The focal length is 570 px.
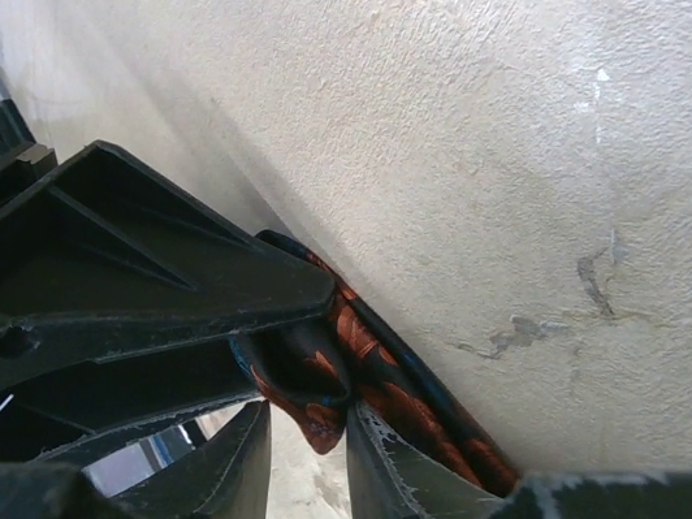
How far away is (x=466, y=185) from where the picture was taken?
0.119 m

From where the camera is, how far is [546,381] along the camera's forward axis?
0.119 metres

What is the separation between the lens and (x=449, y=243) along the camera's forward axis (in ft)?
0.418

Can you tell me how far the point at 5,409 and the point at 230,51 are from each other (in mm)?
123

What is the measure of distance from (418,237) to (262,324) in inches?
1.82

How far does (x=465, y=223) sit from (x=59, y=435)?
0.401ft

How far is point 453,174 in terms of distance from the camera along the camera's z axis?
0.395 feet

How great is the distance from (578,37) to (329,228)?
0.277 ft

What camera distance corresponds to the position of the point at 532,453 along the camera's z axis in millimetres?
128

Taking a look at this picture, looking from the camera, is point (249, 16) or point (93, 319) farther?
point (249, 16)

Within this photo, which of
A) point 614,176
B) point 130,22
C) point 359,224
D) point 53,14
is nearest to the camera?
point 614,176

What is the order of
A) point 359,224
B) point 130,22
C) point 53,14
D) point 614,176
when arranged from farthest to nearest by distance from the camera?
point 53,14, point 130,22, point 359,224, point 614,176

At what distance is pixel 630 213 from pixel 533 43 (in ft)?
0.108

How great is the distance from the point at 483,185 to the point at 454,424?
6.1 cm

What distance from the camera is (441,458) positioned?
0.142m

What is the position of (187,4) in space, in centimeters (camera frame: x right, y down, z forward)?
(-5.2, -8.4, 18.3)

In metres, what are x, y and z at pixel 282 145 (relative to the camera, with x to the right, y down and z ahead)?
(-0.019, -0.033, 0.165)

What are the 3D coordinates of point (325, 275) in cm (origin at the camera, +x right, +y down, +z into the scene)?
(-0.6, 0.4, 15.6)

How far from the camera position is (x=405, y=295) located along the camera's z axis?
0.474 feet

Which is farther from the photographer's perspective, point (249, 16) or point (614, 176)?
point (249, 16)

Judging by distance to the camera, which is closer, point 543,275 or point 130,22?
point 543,275

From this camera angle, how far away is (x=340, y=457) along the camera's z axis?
20.0 centimetres

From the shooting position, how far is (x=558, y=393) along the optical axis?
4.62 inches
